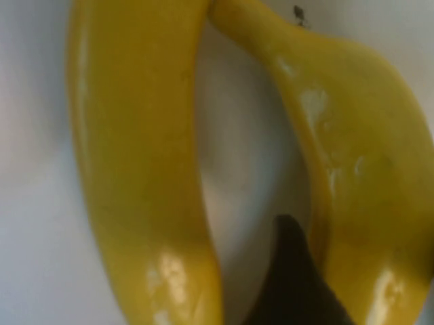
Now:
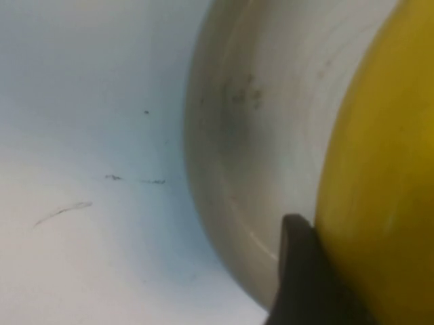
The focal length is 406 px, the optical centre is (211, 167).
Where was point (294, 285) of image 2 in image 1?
on the gripper
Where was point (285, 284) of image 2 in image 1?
on the gripper
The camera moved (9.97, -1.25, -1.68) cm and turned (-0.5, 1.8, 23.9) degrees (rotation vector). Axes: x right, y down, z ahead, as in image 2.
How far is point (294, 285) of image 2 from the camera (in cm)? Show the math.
In image 1: it moves with the camera, so can't triangulate
Depth by eye ≈ 8.1 cm
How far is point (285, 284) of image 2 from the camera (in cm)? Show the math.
In image 1: it moves with the camera, so can't triangulate
Depth by eye ≈ 8.2 cm
